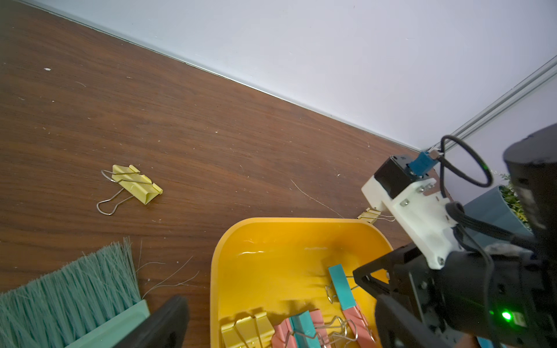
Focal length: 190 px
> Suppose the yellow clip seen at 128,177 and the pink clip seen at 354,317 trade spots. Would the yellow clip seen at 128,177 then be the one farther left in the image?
No.
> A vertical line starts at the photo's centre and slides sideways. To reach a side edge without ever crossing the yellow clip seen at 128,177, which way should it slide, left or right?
Right.
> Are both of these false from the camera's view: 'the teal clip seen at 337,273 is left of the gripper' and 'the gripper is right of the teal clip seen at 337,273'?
Yes.
